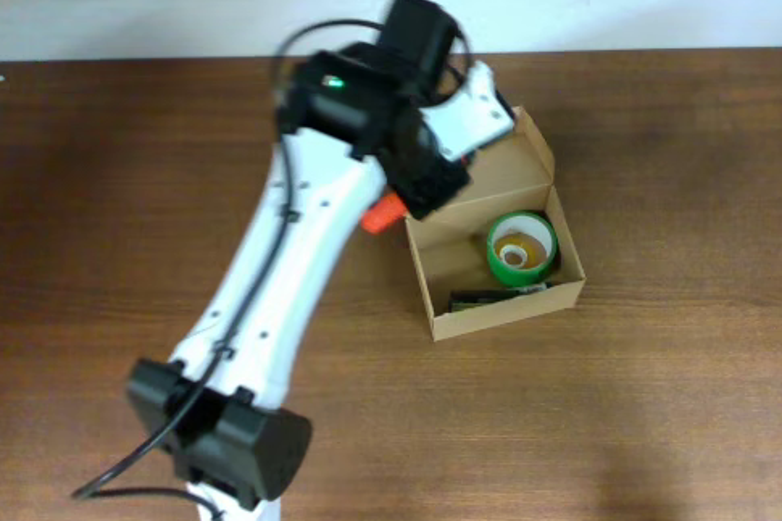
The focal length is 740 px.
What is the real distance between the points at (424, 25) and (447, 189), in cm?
15.7
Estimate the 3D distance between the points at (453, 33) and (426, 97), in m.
0.06
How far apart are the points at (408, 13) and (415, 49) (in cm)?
2.7
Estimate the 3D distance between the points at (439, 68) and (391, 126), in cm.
10.8
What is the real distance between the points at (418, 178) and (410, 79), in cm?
11.9
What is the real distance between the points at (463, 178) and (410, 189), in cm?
4.9
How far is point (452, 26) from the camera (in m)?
0.57
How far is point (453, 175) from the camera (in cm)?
65.0
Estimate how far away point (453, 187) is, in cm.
64.9
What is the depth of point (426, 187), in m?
0.66
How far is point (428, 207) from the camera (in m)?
0.65
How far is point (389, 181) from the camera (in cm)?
66.2
